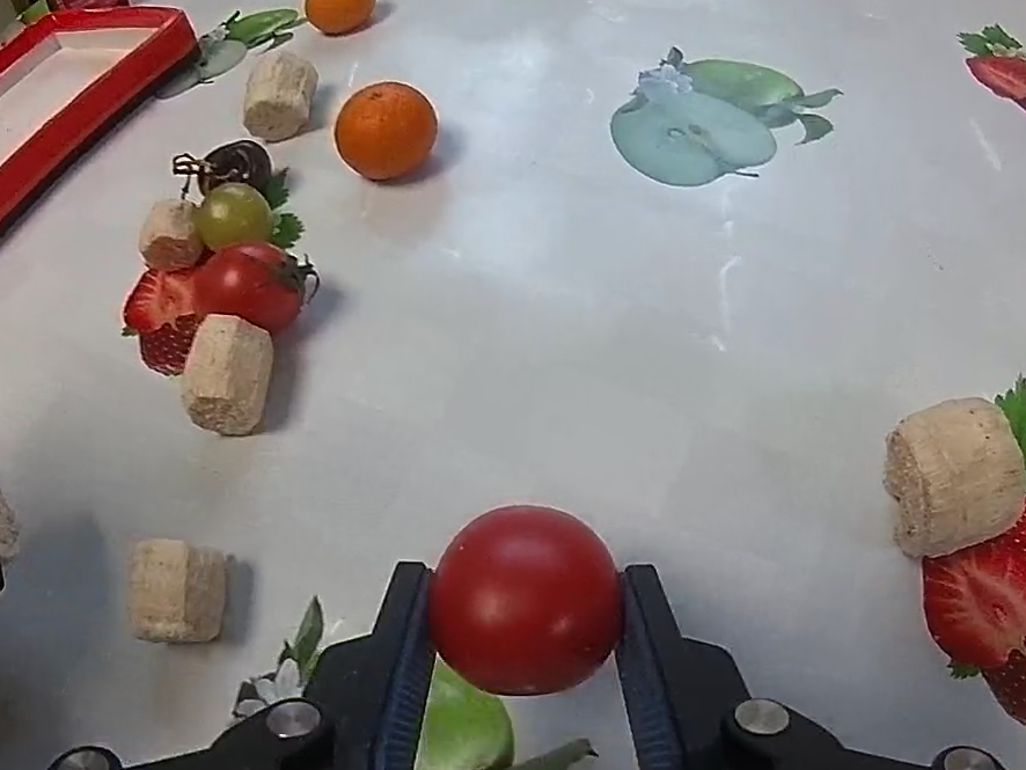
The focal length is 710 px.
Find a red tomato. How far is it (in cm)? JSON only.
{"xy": [524, 609], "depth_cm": 10.4}
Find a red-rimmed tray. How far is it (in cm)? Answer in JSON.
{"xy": [28, 108], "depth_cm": 34.8}
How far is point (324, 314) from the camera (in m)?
0.214
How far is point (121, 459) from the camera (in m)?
0.193
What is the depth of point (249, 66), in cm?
31.7
